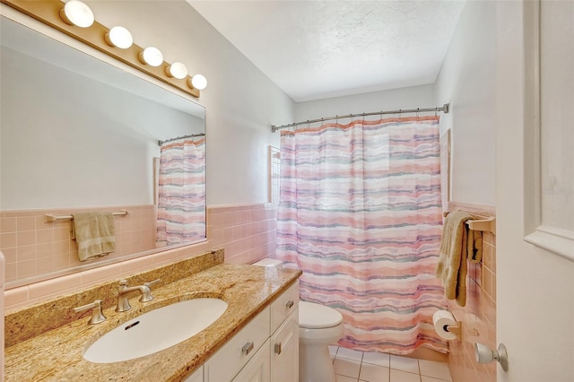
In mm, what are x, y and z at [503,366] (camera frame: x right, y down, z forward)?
(461, 374, 535)

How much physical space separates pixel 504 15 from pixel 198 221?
154 cm

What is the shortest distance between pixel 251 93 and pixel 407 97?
5.27 ft

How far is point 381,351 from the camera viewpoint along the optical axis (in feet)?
6.48

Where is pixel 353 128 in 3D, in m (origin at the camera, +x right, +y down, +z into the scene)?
(0.54, -0.51, 2.04)

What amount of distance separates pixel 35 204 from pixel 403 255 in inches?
82.4

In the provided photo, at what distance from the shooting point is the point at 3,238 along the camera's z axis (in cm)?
79

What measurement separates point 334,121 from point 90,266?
251cm

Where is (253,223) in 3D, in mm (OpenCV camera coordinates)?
(-281, 274, 2100)

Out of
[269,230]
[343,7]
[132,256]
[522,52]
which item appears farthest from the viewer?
[269,230]

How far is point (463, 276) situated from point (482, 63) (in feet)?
3.30

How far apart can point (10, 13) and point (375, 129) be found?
198 cm

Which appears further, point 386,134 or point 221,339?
point 386,134

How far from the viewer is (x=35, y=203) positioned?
0.87 meters

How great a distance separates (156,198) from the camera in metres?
1.32

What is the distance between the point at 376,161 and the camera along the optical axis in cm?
197

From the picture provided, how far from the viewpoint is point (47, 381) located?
1.97ft

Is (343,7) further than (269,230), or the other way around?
(269,230)

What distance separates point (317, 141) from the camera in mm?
2186

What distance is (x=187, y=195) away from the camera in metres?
1.51

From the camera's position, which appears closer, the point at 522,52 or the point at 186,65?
the point at 522,52

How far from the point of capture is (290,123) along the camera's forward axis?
2.90 meters

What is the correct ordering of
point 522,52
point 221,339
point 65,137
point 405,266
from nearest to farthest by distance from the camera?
point 522,52 → point 221,339 → point 65,137 → point 405,266
